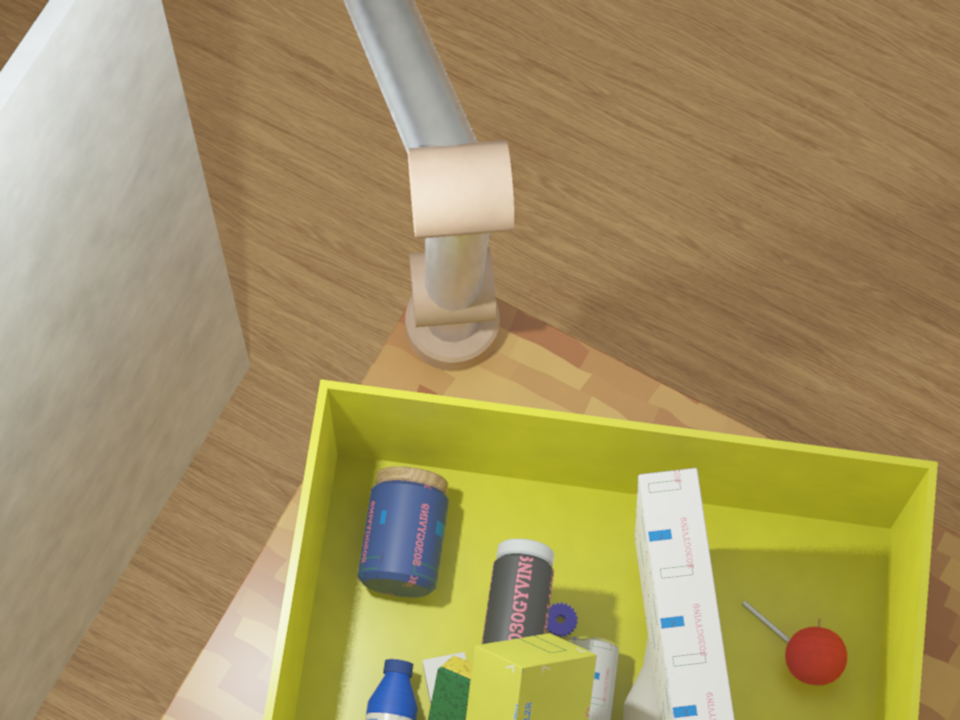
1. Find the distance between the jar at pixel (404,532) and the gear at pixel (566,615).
Between the jar at pixel (404,532) and the gear at pixel (566,615), the distance is 0.6 feet.
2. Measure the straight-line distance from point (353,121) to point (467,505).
A straight line from point (353,121) to point (467,505) would be 3.7 feet long.
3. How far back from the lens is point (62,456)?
Along the camera's viewing axis, point (62,456) is 9.1 feet out.
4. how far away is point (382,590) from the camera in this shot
The range from the camera to point (382,590) is 8.1 feet.
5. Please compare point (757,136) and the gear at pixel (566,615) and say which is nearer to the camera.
In the depth comparison of point (757,136) and the gear at pixel (566,615), the closer one is the gear at pixel (566,615).
